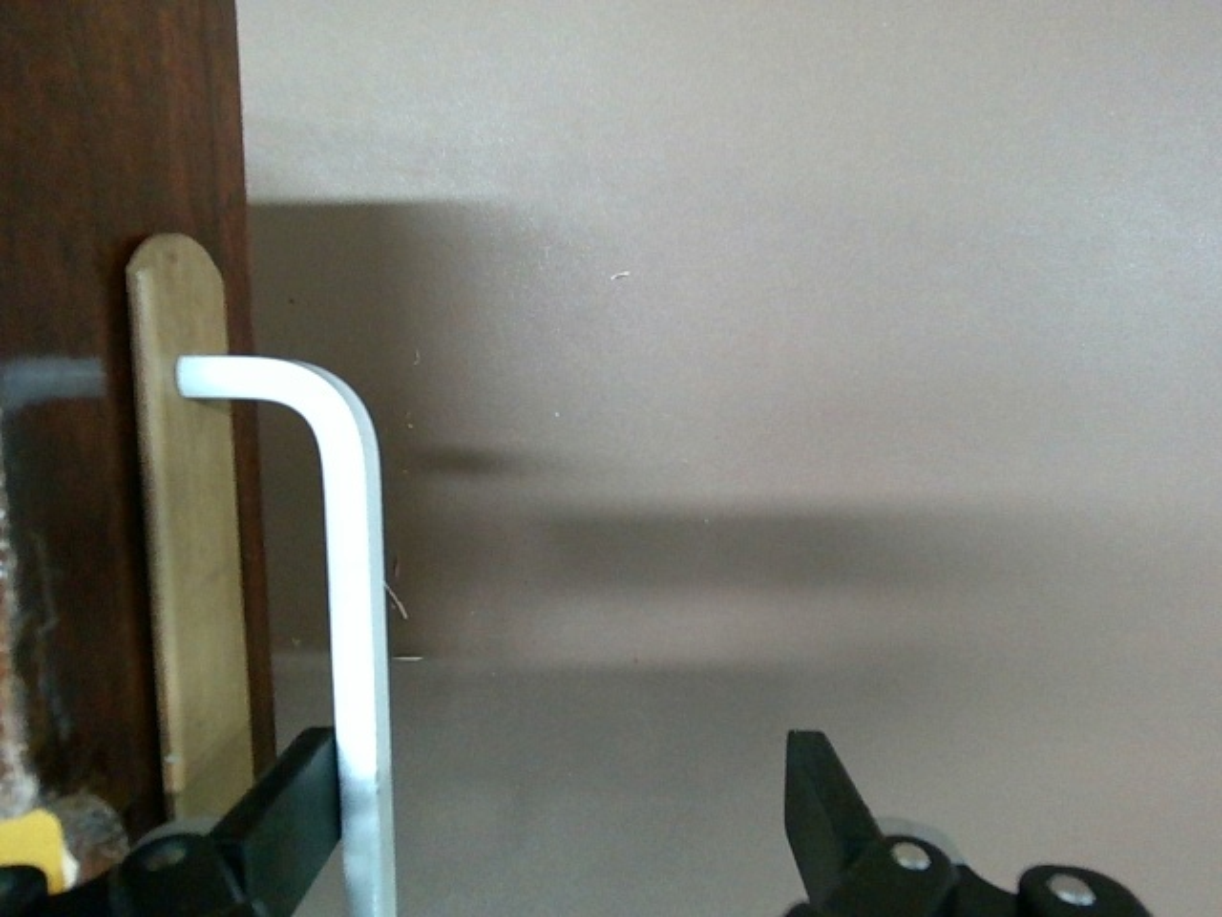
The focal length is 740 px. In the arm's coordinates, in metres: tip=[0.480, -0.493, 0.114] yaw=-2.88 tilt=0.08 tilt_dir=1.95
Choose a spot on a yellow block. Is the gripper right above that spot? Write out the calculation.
Yellow block: at (35, 841)
Where the gripper would land: (587, 575)
Gap right in the picture ≈ -0.082 m
Gap up in the picture ≈ 0.013 m, ignoring height (the point only appears below the landing spot because of the viewpoint)
Picture right, in the arm's axes = (cos(yaw), sin(yaw)) = (cos(-2.88), sin(-2.88)) = (-0.966, -0.259)
Picture up, in the arm's axes = (-sin(yaw), cos(yaw)) = (0.259, -0.966)
Move = gap right * picture right + gap up * picture up = -0.082 * (-0.966, -0.259) + 0.013 * (0.259, -0.966) = (0.083, 0.009) m
Target = tip + move = (0.480, -0.493) + (0.083, 0.009) = (0.563, -0.484) m
Distance to move = sqrt(0.083^2 + 0.009^2) = 0.083 m
Lined up (within 0.02 m)? 0.083 >= 0.02, so no
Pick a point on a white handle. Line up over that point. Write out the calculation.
White handle: at (340, 425)
Where the gripper would land: (587, 575)
Gap right in the picture ≈ -0.038 m
Gap up in the picture ≈ 0.075 m
Picture right, in the arm's axes = (cos(yaw), sin(yaw)) = (cos(-2.88), sin(-2.88)) = (-0.966, -0.259)
Picture up, in the arm's axes = (-sin(yaw), cos(yaw)) = (0.259, -0.966)
Move = gap right * picture right + gap up * picture up = -0.038 * (-0.966, -0.259) + 0.075 * (0.259, -0.966) = (0.056, -0.063) m
Target = tip + move = (0.480, -0.493) + (0.056, -0.063) = (0.536, -0.556) m
Distance to move = sqrt(0.056^2 + (-0.063)^2) = 0.084 m
Lined up before the move (within 0.02 m)? 0.084 >= 0.02, so no
